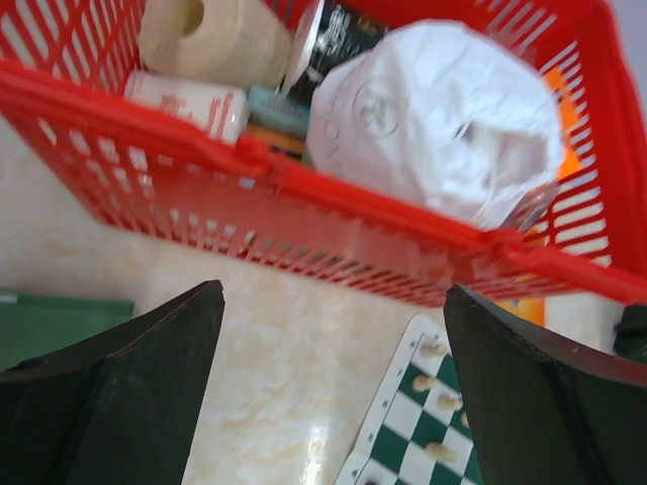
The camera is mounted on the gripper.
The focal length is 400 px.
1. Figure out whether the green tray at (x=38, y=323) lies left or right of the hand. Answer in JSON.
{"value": "left"}
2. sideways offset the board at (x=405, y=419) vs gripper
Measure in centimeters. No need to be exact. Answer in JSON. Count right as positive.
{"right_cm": 8}
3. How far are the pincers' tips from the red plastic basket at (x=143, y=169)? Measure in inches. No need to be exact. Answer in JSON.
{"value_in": 6}
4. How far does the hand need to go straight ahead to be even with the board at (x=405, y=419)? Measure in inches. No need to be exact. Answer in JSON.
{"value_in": 2}
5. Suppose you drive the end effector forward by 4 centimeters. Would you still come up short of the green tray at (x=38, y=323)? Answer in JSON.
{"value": true}
